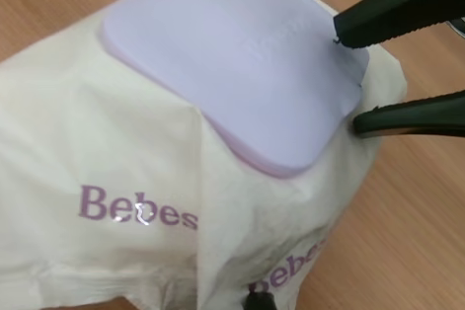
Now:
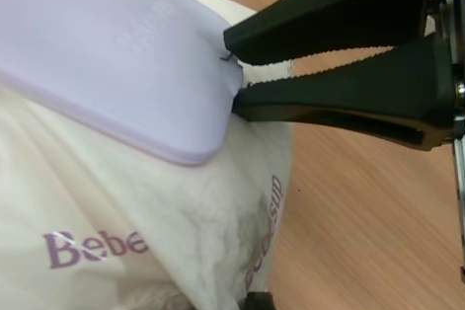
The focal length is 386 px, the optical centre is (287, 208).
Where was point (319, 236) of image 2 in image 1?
[361, 213]
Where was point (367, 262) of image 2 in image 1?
[410, 241]
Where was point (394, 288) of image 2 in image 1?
[437, 269]
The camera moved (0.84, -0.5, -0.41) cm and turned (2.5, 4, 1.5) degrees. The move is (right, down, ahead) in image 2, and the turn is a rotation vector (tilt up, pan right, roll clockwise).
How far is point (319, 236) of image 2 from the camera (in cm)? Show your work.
In image 1: (361, 213)
Lens distortion: small
Corrected for the turn = (361, 213) rotated by (-2.5, -4, -1.5) degrees = (334, 228)
Disparity in x = 334 − 319 = 15 px
Pixels from centre = 334 − 287 = 47 px
Depth = (focal length × move right − pixels from centre × move ahead) ÷ disparity = (386 × 0.84 − 47 × (-0.41)) ÷ 15 = (324.24 − (-19.27)) ÷ 15 = 343.51 ÷ 15 = 22.9 cm
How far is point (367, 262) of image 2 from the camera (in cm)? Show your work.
In image 1: (410, 241)
Lens distortion: small
Corrected for the turn = (410, 241) rotated by (-2.5, -4, -1.5) degrees = (382, 254)
Disparity in x = 382 − 367 = 15 px
Pixels from centre = 382 − 287 = 95 px
Depth = (focal length × move right − pixels from centre × move ahead) ÷ disparity = (386 × 0.84 − 95 × (-0.41)) ÷ 15 = (324.24 − (-38.95)) ÷ 15 = 363.19 ÷ 15 = 24.2 cm
